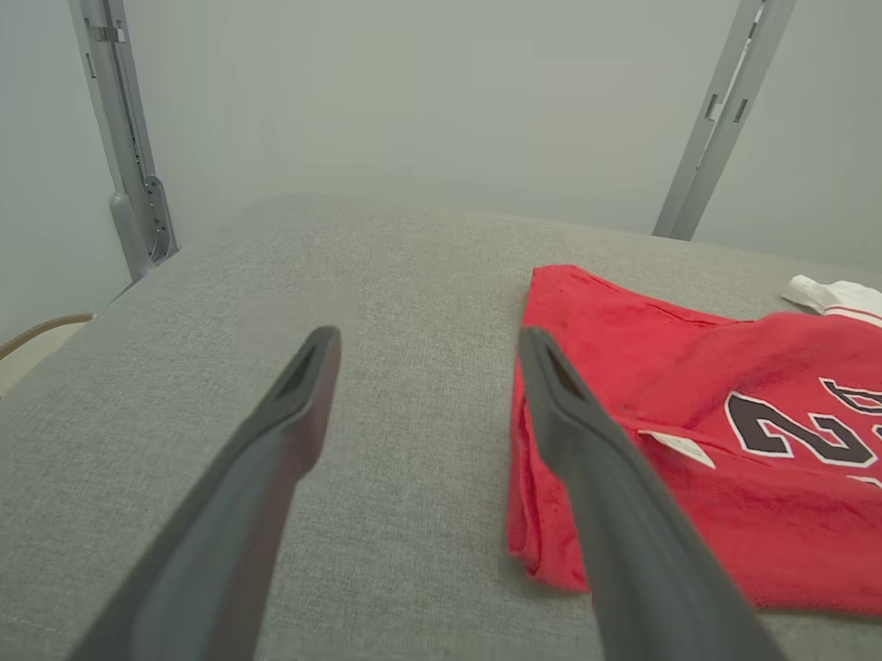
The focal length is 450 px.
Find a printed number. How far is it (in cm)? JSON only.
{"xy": [764, 428], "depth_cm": 25.7}
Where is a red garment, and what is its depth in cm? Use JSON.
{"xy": [830, 529], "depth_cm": 20.7}
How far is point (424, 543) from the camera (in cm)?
20.3
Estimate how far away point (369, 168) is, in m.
0.82
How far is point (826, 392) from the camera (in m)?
0.28
